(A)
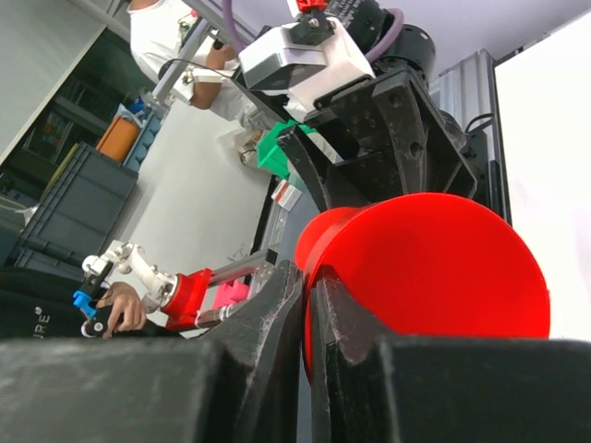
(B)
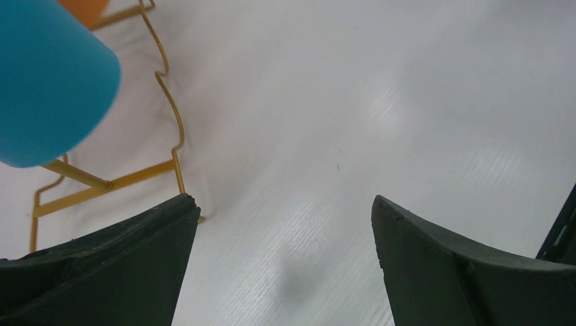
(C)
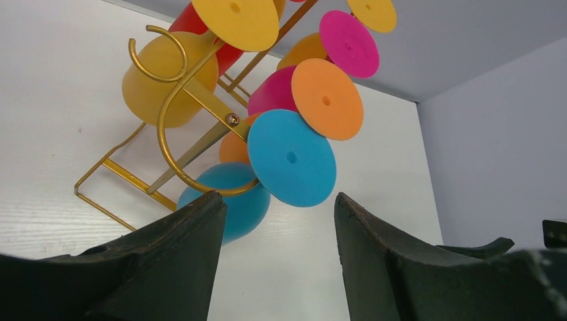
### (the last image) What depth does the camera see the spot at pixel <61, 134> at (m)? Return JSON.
{"estimate_m": 0.42}

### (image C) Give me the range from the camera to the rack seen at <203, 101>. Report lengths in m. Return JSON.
{"estimate_m": 0.19}

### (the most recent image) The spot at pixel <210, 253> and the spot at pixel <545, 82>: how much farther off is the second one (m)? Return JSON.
{"estimate_m": 0.60}

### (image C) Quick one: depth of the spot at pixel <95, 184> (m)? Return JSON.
{"estimate_m": 0.42}

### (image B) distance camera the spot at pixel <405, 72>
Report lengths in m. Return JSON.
{"estimate_m": 0.35}

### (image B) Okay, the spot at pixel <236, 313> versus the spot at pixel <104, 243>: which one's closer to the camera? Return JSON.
{"estimate": "spot at pixel <104, 243>"}

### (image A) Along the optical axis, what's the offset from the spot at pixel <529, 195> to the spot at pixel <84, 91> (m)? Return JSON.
{"estimate_m": 2.32}

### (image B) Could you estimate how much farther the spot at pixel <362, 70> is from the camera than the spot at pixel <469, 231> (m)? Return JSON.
{"estimate_m": 0.07}

